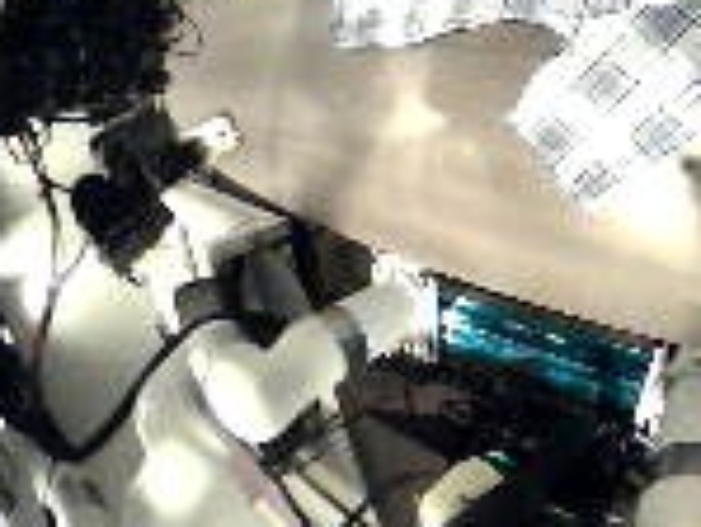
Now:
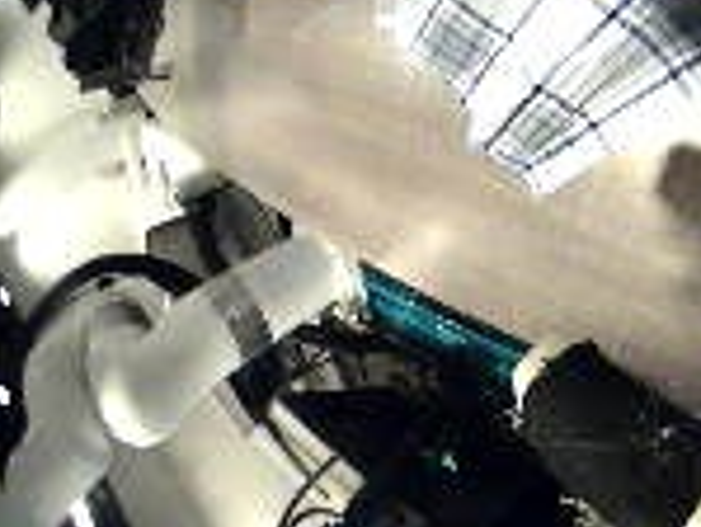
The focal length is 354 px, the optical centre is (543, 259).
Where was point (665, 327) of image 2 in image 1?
[668, 296]
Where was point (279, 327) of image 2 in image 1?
[376, 349]
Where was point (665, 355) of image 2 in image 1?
[670, 314]
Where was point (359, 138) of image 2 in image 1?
[483, 204]
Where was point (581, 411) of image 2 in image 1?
moved
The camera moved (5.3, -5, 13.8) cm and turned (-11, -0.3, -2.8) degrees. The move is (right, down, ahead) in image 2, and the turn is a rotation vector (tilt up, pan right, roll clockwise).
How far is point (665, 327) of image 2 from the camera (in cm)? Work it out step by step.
Same point in image 1: (668, 296)
Lens distortion: small
With the camera's turn undone = (668, 296) rotated by (11, 0.3, 2.8) degrees = (669, 234)
Parallax in y = 234 - 327 = -93 px
Pixels from centre = 234 - 259 = -25 px
Depth = (focal length * move down - pixels from centre * move ahead) / parallax = (354 * (-5) - (-25) * 13.8) / (-93) = (-1770 - (-345)) / (-93) = -1425 / (-93) = 15.3 cm
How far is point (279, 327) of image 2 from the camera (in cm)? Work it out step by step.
Same point in image 1: (376, 349)
Lens distortion: too large to triangulate
Depth by eye ≈ 32.4 cm
